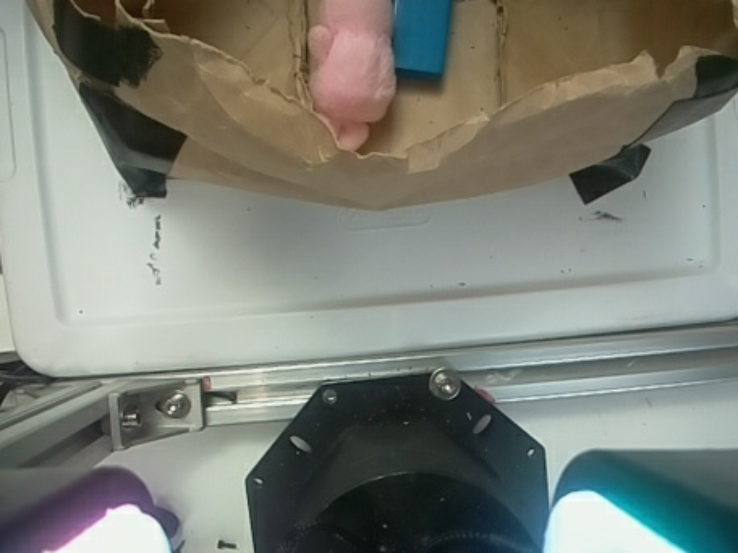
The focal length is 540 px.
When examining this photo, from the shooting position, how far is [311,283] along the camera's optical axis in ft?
0.891

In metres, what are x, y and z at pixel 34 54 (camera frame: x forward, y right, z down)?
(0.273, -0.178, -0.121)

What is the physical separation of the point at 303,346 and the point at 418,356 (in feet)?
0.193

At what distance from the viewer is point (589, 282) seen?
0.284m

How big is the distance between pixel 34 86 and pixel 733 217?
1.257ft

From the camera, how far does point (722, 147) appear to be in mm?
298

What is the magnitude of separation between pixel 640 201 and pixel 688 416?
0.118m

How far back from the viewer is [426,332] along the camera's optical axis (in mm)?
272

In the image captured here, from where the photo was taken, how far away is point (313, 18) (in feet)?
0.943

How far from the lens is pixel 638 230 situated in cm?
29.0

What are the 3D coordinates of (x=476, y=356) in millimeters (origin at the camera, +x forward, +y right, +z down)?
(275, 55, 41)

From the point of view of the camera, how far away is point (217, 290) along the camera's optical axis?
0.267 m

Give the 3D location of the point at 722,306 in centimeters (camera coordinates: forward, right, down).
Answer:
(28.6, 18.9, 1.5)

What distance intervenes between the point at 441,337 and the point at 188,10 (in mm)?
213

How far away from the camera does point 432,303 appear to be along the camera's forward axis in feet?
0.898

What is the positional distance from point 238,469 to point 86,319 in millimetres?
109

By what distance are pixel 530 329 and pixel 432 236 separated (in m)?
0.069

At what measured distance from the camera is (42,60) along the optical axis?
0.894 ft
